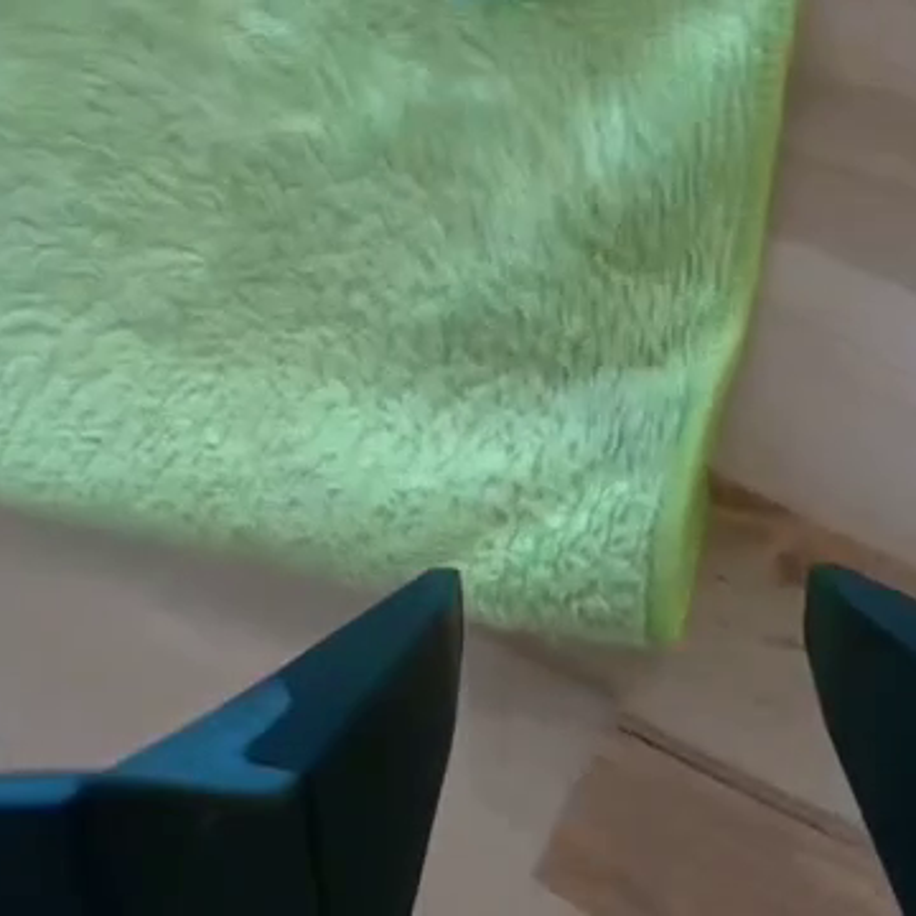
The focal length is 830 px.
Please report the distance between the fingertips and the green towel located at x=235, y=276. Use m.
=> 0.123 meters.
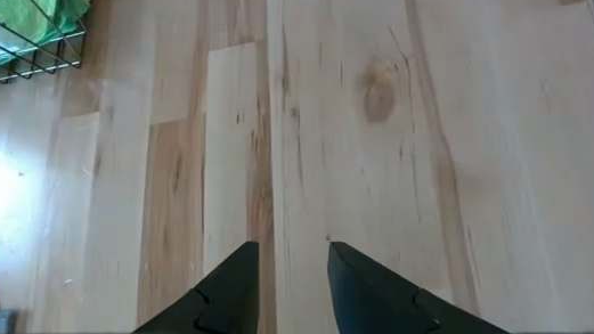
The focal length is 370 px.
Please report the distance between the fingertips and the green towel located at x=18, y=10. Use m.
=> 0.309 meters.
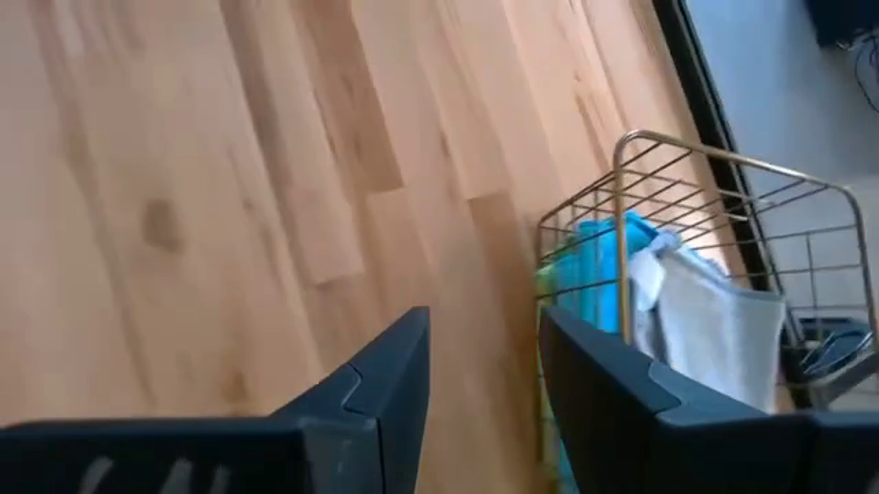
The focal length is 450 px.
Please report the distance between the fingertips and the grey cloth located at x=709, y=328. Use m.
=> 0.288 meters.
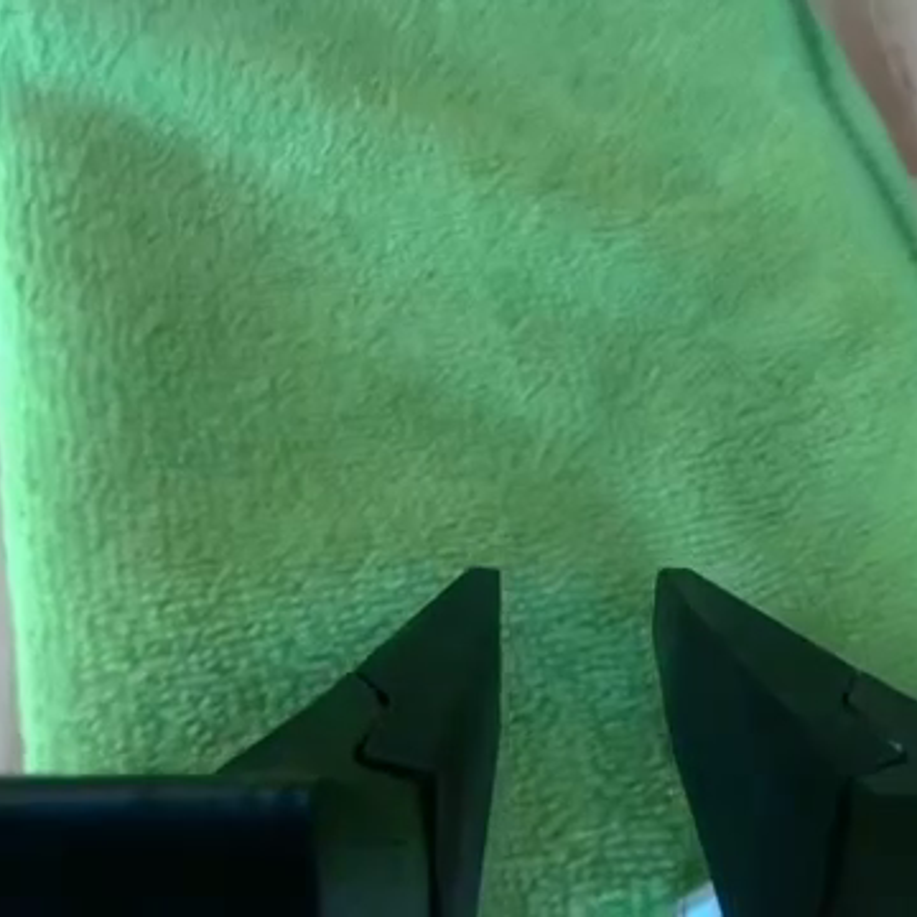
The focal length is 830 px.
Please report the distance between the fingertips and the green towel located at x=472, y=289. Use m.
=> 0.059 meters.
